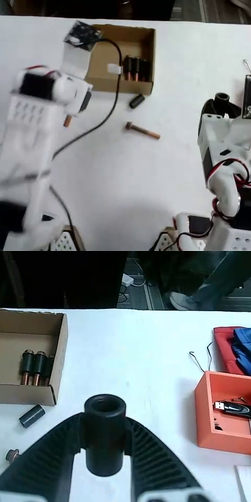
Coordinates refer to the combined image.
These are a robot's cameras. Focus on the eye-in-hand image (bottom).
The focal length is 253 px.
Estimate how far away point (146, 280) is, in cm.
163.0
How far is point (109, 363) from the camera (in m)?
0.433
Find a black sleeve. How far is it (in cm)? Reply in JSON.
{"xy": [105, 445], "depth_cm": 12.5}
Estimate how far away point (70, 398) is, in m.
0.390
